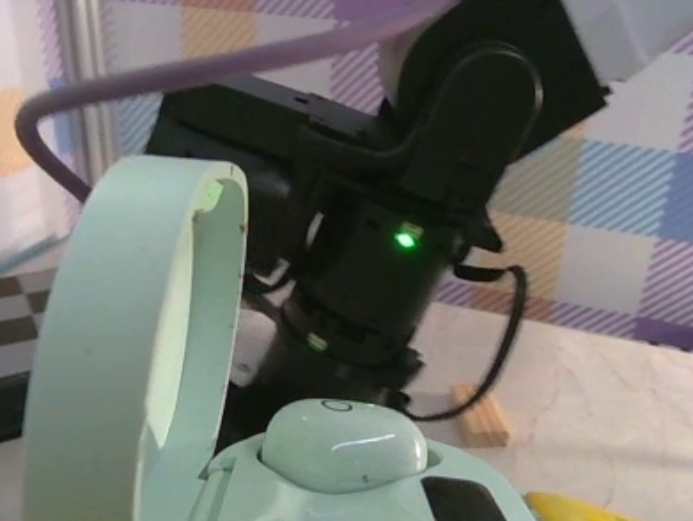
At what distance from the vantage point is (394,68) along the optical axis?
24.4cm

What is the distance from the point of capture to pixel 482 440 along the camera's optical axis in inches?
19.34

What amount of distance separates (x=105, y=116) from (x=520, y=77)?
706 millimetres

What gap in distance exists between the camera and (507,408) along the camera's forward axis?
53.7 centimetres

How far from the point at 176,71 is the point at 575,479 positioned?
37.8cm

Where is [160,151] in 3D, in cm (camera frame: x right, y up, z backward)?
(-6.5, 3.8, -24.6)

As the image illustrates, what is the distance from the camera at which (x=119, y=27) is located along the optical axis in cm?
79.9

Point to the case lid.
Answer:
(130, 385)

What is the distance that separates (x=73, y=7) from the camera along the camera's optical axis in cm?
77.3

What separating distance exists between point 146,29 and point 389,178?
63.5cm

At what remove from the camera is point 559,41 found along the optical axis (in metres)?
0.226

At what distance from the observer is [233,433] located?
283 mm

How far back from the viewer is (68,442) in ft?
0.174

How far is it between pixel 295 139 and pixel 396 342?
91 millimetres

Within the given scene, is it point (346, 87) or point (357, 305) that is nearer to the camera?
point (357, 305)

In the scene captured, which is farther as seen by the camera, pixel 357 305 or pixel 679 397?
pixel 679 397

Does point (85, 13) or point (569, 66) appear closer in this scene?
point (569, 66)

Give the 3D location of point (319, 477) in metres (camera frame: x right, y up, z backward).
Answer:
(-0.003, -0.025, -0.081)
